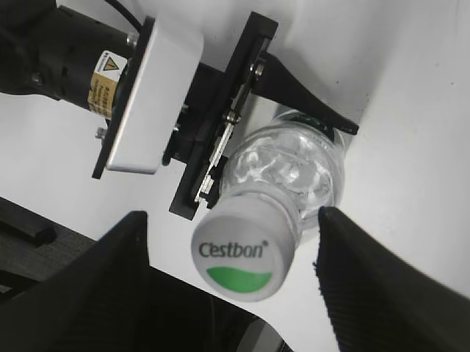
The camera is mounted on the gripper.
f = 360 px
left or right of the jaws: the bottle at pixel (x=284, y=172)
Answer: Relative to the end effector, the bottle at pixel (x=284, y=172) falls on the right.
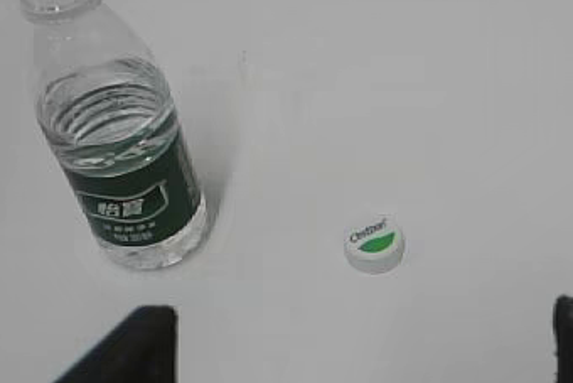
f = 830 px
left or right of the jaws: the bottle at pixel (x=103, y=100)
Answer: Relative to the end effector, the bottle at pixel (x=103, y=100) falls on the left.
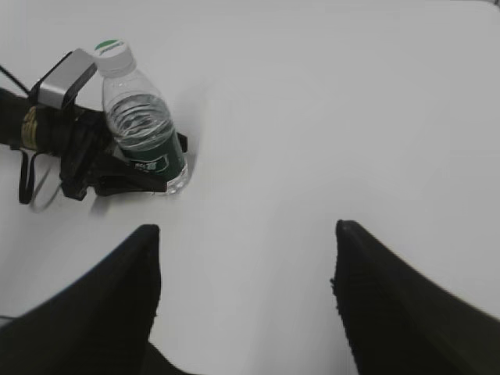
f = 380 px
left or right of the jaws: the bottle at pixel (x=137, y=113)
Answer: Relative to the end effector, the bottle at pixel (x=137, y=113) falls on the left.
